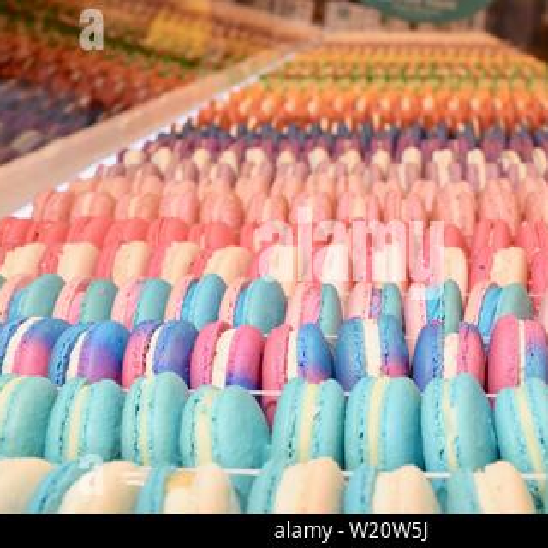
Is the breadth of the blue macaron located at [458, 425] smaller than 3 centimetres?
=> No
Find the depth of the teal macaron located at [225, 430]. Report lengths in cm.
=> Approx. 73.3 centimetres
What's the minimum gripper opening that fits around the teal macaron located at [225, 430] (cm)?
=> Approx. 4.4 centimetres
Could you estimate how far the pastel macaron located at [187, 492] is from the camera (cm)?
=> Approx. 64.0 centimetres
